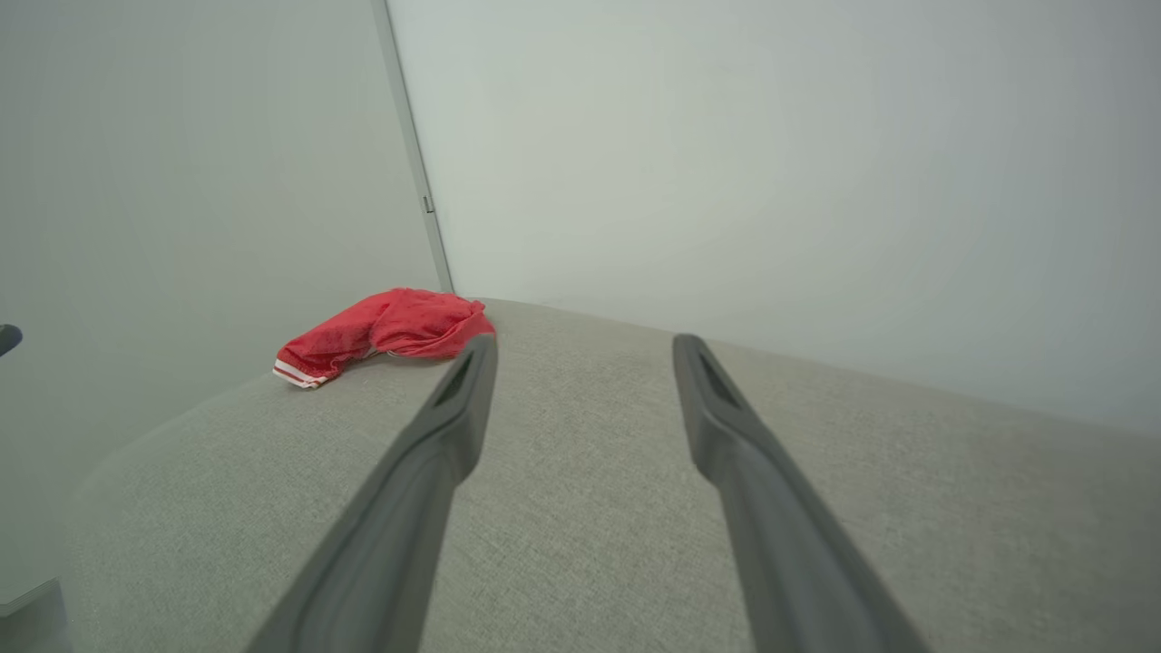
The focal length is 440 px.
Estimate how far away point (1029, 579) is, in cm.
19.9
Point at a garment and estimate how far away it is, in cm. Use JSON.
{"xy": [389, 328], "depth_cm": 45.5}
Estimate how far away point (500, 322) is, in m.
0.567
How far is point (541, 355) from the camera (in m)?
0.464
